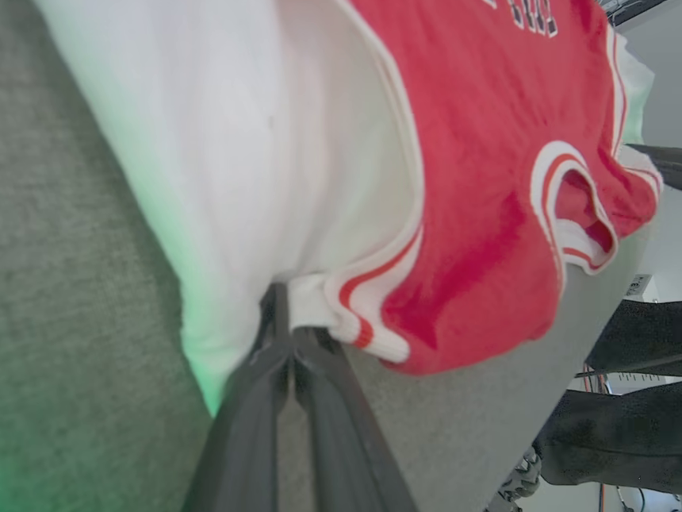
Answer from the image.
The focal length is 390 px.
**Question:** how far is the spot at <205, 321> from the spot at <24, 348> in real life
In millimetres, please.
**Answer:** 30mm

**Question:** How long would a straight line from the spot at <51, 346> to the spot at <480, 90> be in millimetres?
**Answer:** 163mm

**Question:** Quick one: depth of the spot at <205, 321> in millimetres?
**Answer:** 74mm

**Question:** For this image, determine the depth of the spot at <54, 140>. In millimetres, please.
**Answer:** 64mm

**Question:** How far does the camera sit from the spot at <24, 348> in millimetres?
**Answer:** 60mm

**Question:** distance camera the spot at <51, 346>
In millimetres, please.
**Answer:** 63mm

